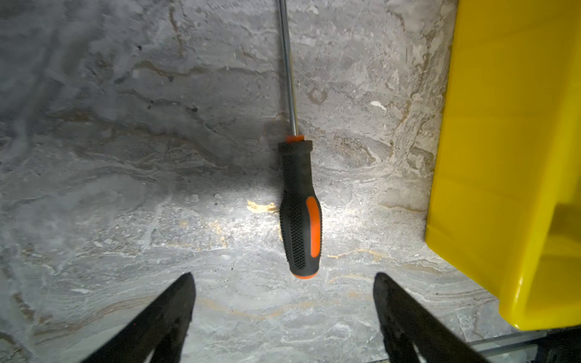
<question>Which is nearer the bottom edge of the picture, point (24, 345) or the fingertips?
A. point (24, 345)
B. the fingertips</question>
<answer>A. point (24, 345)</answer>
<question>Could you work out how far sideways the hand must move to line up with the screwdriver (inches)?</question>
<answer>Right: 0.5 inches</answer>
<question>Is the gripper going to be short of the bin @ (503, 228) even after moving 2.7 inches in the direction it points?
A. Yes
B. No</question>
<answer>B. No</answer>
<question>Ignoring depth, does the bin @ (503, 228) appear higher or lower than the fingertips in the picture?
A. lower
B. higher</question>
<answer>B. higher</answer>
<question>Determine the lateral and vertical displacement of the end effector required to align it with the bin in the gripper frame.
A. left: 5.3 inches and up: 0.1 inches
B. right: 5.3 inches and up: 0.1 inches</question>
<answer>B. right: 5.3 inches and up: 0.1 inches</answer>
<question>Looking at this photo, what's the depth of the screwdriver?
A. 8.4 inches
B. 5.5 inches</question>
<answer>B. 5.5 inches</answer>
